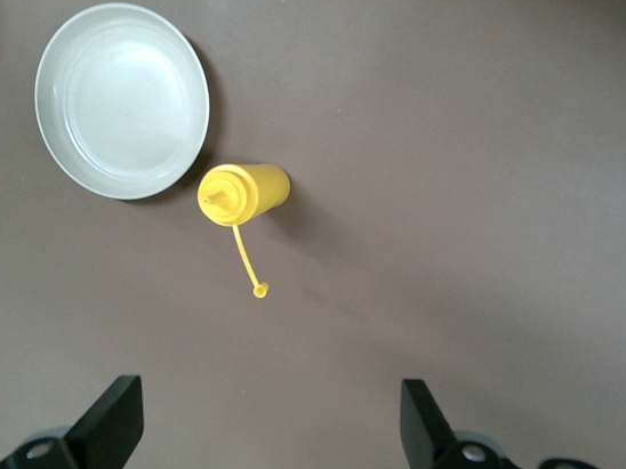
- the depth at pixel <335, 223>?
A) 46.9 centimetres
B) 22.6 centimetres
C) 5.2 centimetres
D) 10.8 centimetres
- A
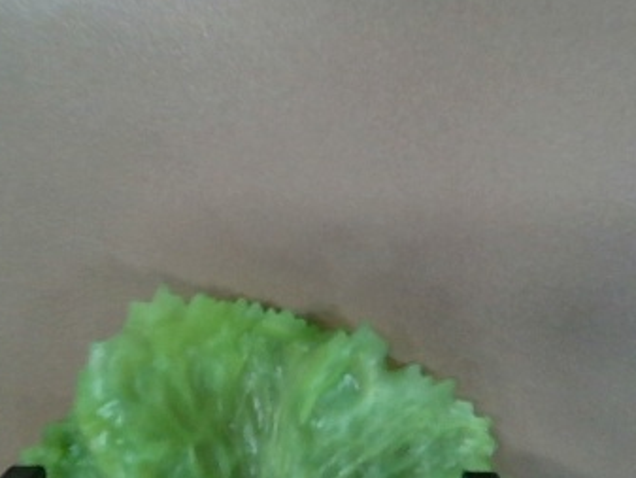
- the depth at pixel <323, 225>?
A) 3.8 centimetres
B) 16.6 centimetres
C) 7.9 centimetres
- B
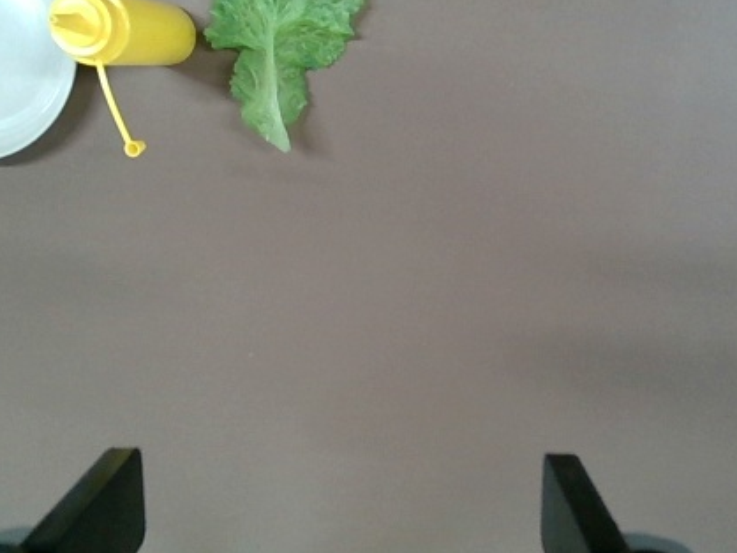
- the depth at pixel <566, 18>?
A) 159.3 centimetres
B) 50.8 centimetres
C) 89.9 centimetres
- B
